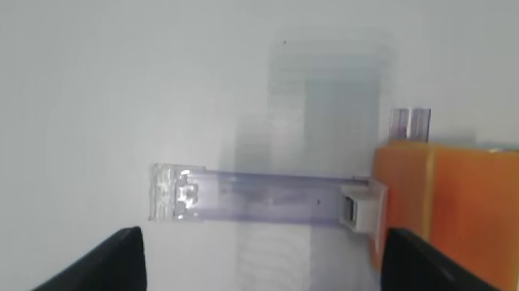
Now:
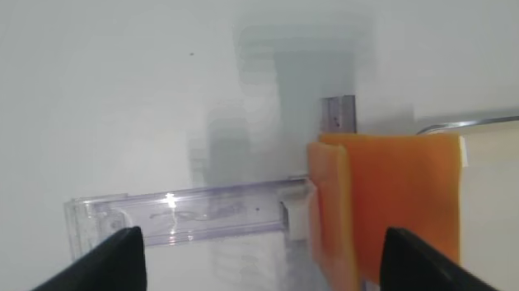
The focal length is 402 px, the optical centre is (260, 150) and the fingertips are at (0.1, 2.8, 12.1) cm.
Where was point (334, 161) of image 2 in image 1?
[422, 159]
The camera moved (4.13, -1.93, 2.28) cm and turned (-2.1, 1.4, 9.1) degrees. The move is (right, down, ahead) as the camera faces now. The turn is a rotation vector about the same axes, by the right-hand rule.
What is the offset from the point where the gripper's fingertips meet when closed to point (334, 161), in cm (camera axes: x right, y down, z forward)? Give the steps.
Same point in image 1: (422, 159)
Lens distortion: small
Without the rotation = (422, 159) rotated by (2.1, -1.4, -9.1) degrees = (409, 120)
Shift in x = 409 - 334 = 75 px
Pixels from centre = 409 - 260 = 149 px
Depth = (focal length * move right - pixels from centre * move ahead) / shift = (402 * 4.13 - 149 * 2.28) / 75 = (1660.26 - 339.72) / 75 = 1320.54 / 75 = 17.6 cm
Right of the camera = (x - centre x) * depth / focal length = (334 - 260) * 17.6 / 402 = 3.2 cm
Down from the camera = (y - centre y) * depth / focal length = (161 - 150) * 17.6 / 402 = 0.5 cm
From the fingertips = (right, down, depth) - fingertips = (3.2, 0.5, 17.6) - (0.1, 2.8, 12.1) = (3.1, -2.3, 5.5) cm
If I closed now, would that point be between the fingertips? no
